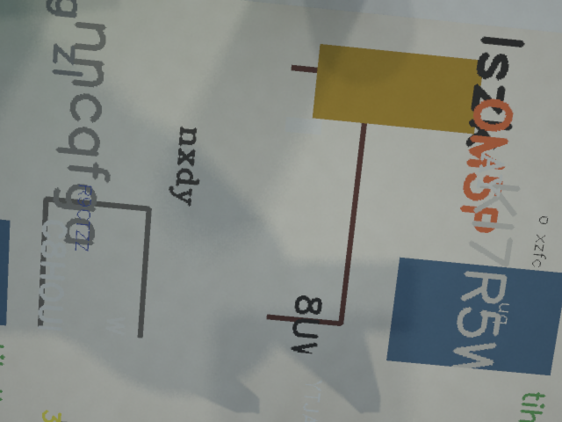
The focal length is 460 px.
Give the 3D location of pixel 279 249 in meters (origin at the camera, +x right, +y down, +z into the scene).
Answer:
(0.000, 0.012, 0.150)

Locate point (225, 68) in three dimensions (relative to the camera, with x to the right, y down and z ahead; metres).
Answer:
(-0.017, -0.045, 0.144)

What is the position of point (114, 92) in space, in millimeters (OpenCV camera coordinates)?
(-52, -37, 144)

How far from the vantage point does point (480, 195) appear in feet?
0.493

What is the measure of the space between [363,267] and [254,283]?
0.036 m

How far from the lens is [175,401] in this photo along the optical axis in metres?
0.155

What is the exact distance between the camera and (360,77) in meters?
0.145

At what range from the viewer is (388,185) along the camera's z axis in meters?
0.149

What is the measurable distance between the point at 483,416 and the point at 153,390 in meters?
0.112

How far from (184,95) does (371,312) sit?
0.305ft

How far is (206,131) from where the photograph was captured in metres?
0.146

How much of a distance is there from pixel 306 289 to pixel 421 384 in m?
0.051

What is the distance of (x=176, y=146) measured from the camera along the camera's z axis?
14.6 cm

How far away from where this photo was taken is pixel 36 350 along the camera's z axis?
0.498ft

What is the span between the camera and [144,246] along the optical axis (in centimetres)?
14.9

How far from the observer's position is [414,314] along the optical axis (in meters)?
0.154
